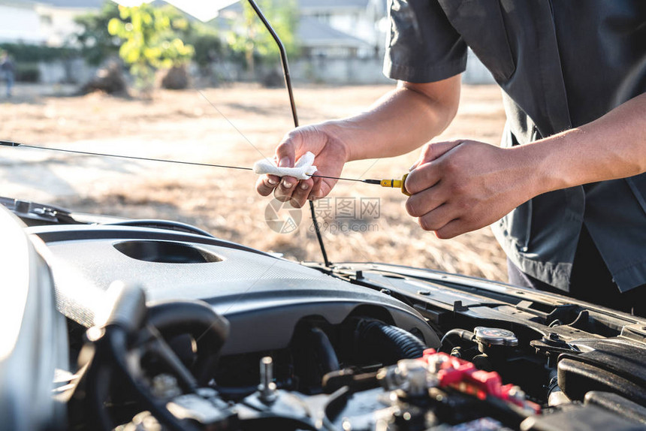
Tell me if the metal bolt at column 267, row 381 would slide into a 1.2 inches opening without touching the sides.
yes

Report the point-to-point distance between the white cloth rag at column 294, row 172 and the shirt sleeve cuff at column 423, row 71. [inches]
15.9 inches

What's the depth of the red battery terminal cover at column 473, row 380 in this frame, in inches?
36.5 inches

